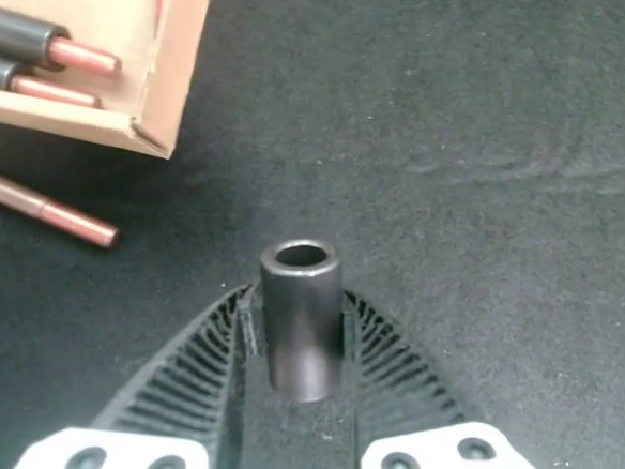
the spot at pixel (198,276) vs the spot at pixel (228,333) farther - The spot at pixel (198,276).
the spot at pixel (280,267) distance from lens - 108 mm.
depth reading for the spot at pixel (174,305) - 197 mm.
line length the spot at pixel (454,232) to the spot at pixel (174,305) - 118 mm.
